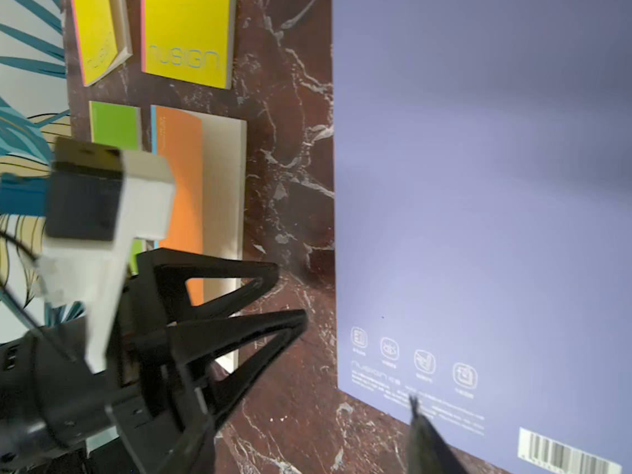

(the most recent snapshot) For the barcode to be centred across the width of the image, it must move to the left.
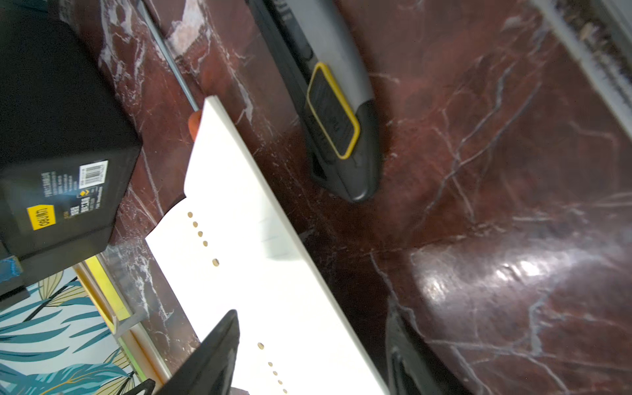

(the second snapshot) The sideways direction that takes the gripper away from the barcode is right.
